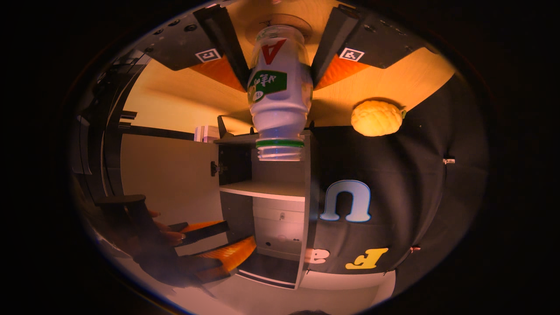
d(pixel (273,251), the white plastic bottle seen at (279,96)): 30.5 inches
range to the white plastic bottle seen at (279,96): 3.6 inches
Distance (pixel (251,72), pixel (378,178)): 31.1 inches
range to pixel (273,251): 22.3 inches
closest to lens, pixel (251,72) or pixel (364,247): pixel (251,72)
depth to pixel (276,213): 22.4 inches
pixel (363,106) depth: 10.5 inches
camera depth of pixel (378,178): 24.3 inches
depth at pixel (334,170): 28.3 inches
